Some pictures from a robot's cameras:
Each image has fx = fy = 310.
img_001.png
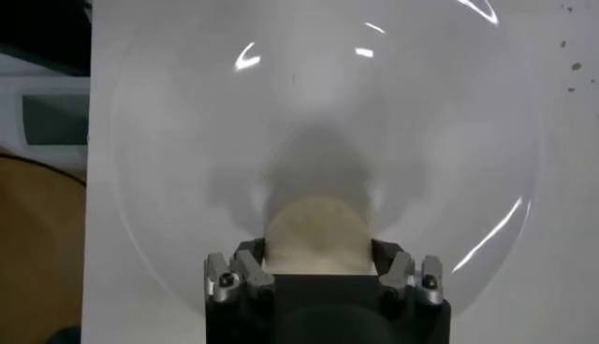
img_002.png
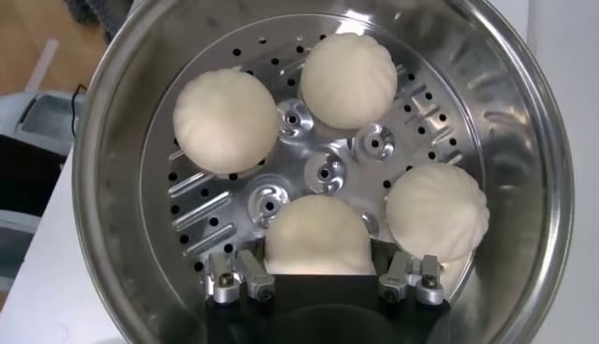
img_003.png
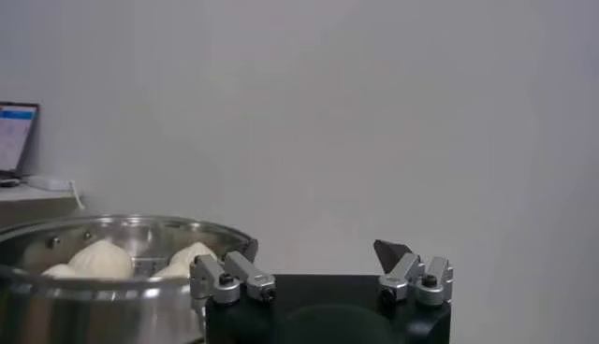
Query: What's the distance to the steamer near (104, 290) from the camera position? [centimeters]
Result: 24.8
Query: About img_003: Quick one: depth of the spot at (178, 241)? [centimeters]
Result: 49.1
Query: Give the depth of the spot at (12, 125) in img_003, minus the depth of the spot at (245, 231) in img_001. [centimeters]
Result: 75.8
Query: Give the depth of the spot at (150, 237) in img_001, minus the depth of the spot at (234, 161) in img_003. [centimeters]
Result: -47.8
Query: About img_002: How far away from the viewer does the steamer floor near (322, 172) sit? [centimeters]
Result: 25.1
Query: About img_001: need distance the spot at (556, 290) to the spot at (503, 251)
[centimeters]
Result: 6.0
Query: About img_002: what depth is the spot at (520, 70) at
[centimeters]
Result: 19.4
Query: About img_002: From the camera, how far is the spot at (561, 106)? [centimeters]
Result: 40.5
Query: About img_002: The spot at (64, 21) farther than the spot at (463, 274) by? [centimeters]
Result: 97.0
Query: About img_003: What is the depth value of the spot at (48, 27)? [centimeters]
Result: 97.8
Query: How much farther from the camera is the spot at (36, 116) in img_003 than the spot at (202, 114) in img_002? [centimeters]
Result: 77.6
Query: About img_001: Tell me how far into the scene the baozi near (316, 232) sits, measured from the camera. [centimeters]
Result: 23.4
